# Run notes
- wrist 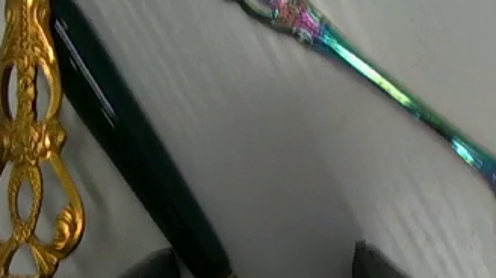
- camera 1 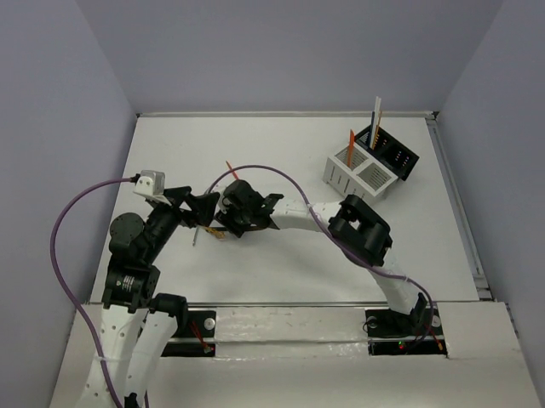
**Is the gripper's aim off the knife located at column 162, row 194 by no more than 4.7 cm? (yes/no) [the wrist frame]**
yes

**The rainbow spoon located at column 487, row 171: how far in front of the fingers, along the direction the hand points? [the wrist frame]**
1.5 cm

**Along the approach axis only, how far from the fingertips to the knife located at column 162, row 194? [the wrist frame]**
0.8 cm

